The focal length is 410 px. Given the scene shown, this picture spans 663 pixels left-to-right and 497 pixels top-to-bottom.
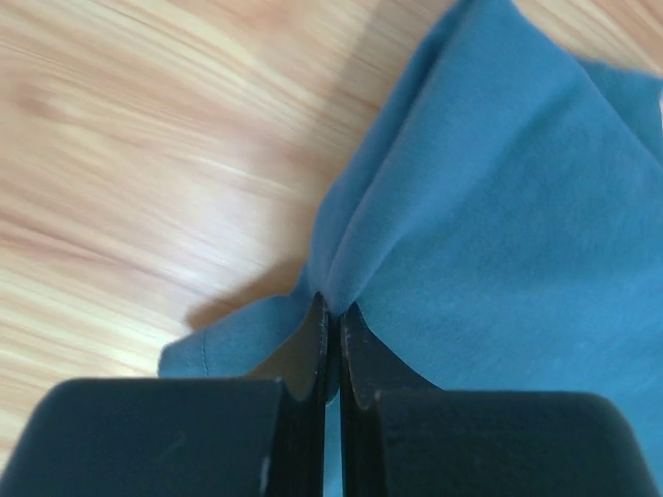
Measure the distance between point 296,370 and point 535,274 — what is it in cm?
12.8

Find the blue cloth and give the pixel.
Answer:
(487, 197)

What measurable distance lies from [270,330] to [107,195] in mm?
81

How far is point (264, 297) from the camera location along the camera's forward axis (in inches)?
6.71

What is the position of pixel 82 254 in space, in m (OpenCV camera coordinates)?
(-0.102, 0.001, 0.159)

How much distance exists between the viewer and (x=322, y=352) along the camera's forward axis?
3.66 inches

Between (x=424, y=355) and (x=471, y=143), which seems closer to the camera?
(x=471, y=143)

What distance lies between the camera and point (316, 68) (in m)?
0.146

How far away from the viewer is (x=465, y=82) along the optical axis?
0.141 metres

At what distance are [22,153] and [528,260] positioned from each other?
0.201 metres

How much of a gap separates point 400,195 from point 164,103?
0.301 ft

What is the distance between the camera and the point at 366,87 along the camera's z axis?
0.149 meters

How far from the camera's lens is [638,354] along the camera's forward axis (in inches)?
7.61

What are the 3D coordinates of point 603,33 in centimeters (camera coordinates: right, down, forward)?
(9.9, -8.2, 15.0)

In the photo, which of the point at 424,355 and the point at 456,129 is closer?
the point at 456,129

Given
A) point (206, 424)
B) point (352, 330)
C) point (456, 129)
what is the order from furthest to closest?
1. point (456, 129)
2. point (352, 330)
3. point (206, 424)

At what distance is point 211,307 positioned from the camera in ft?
0.557

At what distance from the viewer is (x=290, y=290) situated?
0.170m
